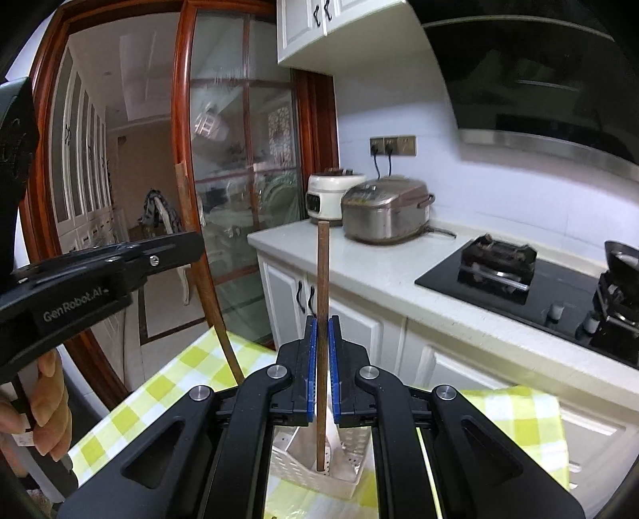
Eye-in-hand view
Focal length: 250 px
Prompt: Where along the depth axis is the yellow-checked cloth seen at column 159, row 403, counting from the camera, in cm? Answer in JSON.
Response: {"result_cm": 34.1}

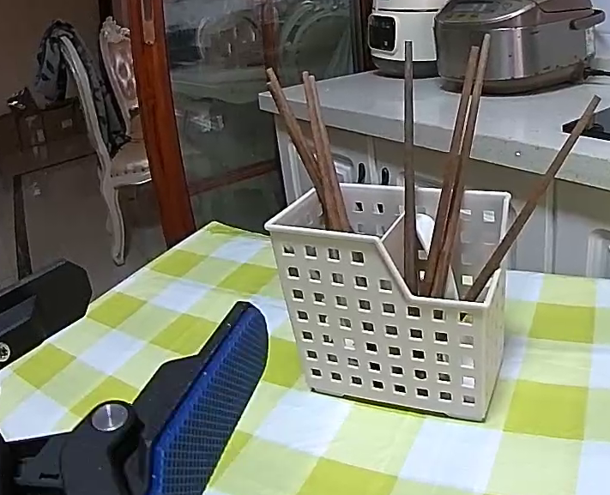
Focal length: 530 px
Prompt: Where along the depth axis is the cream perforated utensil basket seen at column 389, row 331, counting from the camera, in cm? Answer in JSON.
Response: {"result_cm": 34.7}

